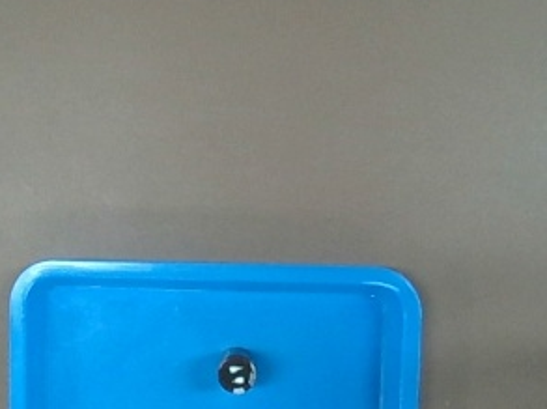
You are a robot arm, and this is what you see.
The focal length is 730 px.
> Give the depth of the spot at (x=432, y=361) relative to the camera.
roughly 0.616 m
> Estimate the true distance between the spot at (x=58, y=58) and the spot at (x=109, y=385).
roughly 0.282 m
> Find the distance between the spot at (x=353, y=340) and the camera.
roughly 0.612 m
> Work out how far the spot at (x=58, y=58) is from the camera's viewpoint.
roughly 0.613 m
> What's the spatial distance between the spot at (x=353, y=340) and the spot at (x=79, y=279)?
roughly 0.236 m
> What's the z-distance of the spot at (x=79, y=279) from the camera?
roughly 0.586 m
